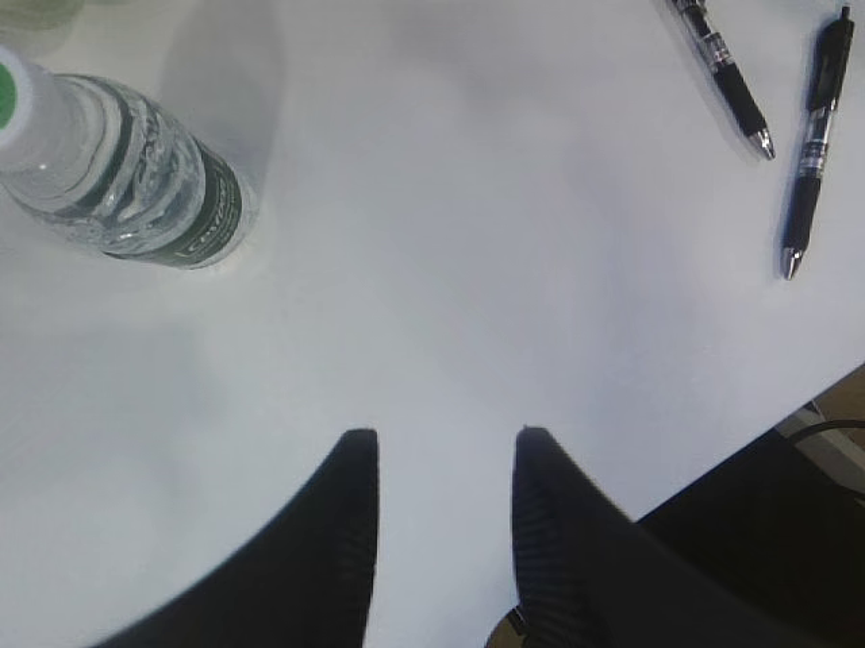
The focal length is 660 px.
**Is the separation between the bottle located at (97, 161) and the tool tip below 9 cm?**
No.

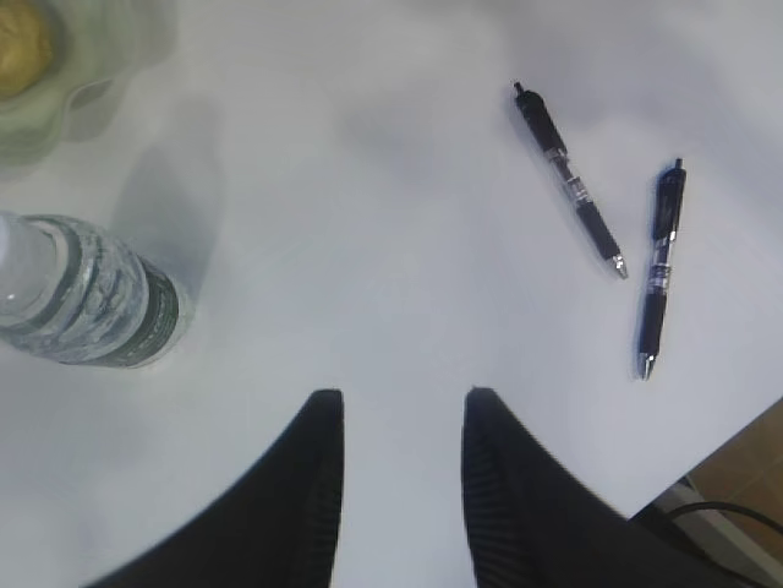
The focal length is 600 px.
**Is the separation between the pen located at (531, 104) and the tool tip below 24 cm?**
No.

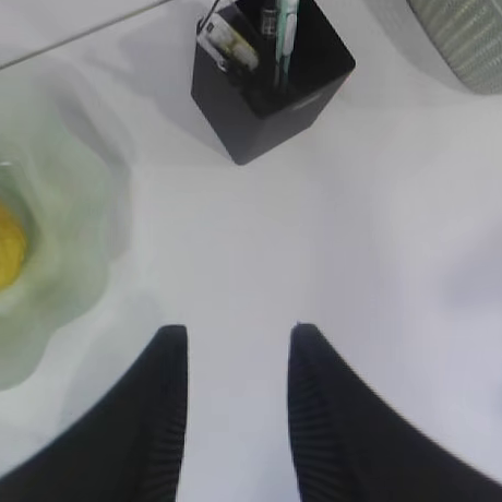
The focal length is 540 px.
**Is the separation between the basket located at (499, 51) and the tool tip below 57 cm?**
Yes.

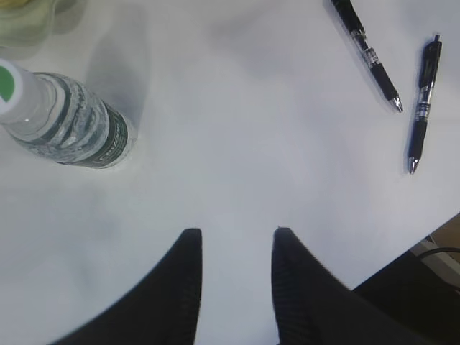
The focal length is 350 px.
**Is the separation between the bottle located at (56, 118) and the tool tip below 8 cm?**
No.

